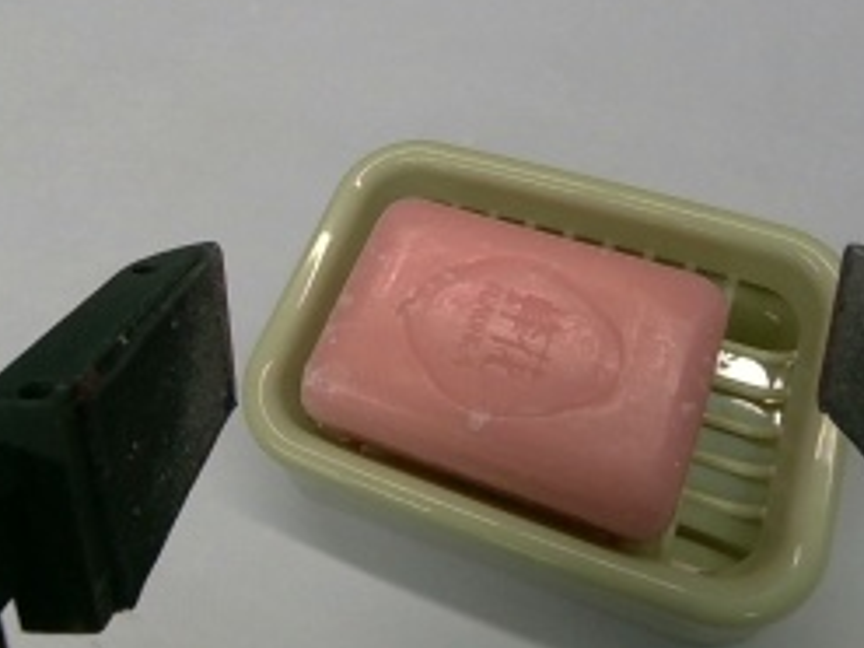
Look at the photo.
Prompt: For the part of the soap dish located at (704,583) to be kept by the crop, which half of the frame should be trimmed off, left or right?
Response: Left

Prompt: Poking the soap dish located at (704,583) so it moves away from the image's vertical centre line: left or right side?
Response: Left

